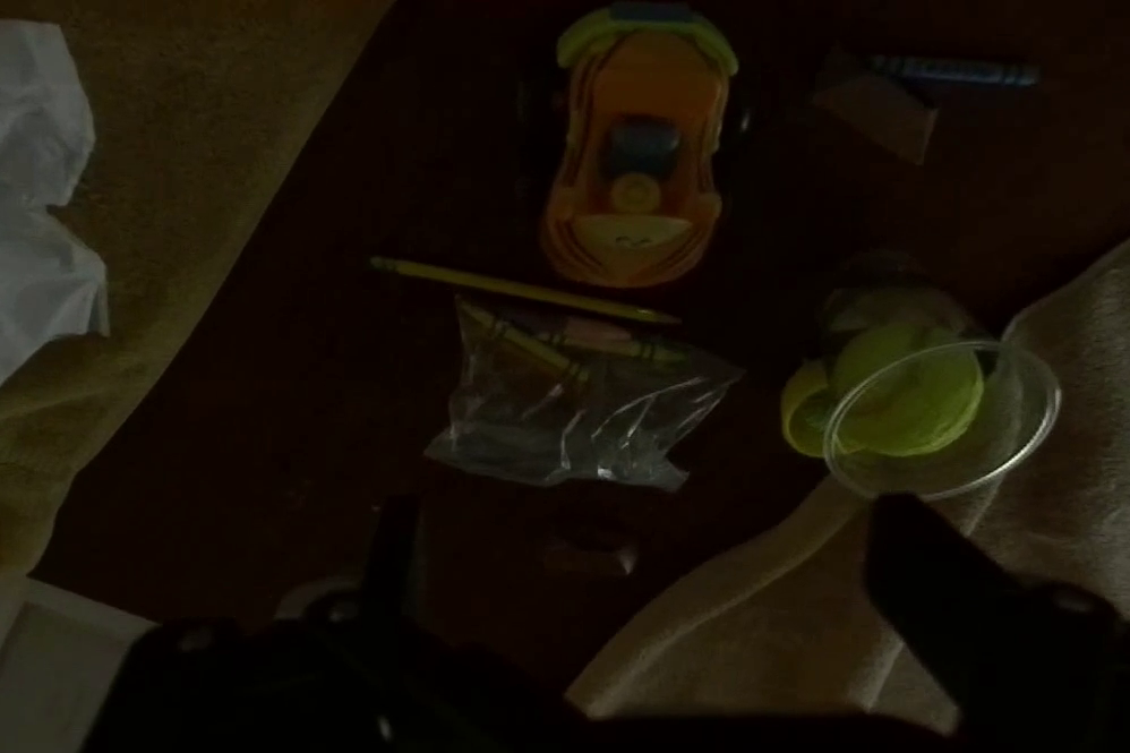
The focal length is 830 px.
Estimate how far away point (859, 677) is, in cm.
61.1
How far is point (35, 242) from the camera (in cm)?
40.6
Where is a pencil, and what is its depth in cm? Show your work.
Pixel: (524, 292)
Opposite edges: (370, 260), (680, 323)
Span in pixels = √((680 − 370)² + (323 − 260)²) = 316 px
Physical span ≈ 16.9 cm
Depth = focal length × physical span ÷ span in pixels = 830 × 16.9 ÷ 316 = 44.4 cm
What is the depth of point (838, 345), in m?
0.395
